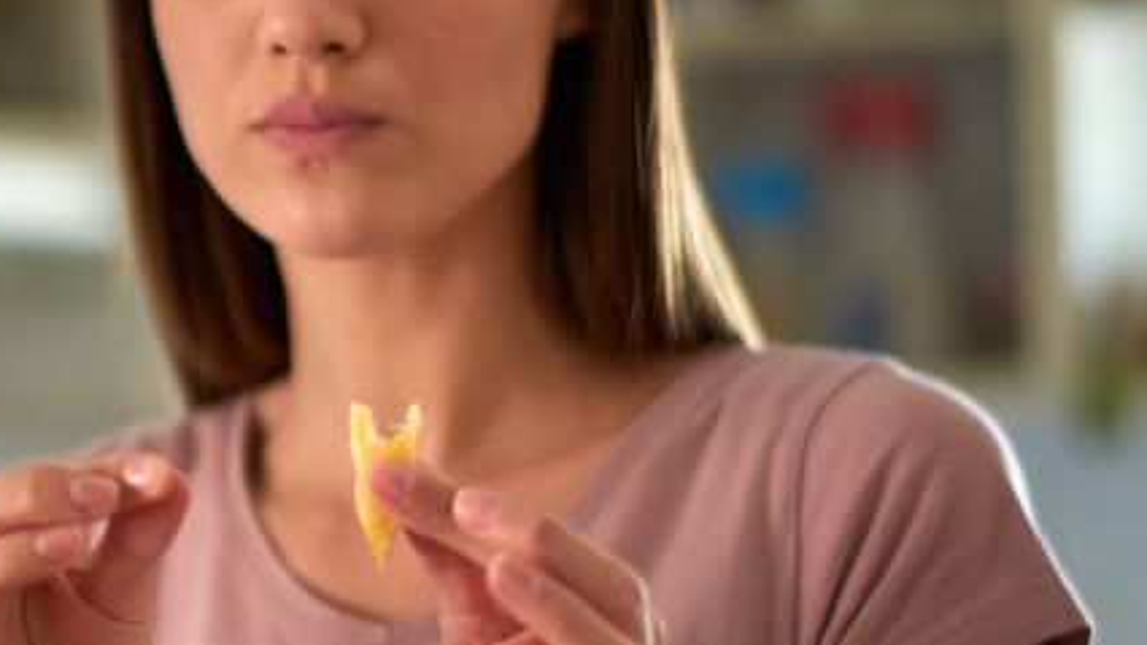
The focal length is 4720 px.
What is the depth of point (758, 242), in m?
4.55
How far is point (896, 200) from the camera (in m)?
4.59
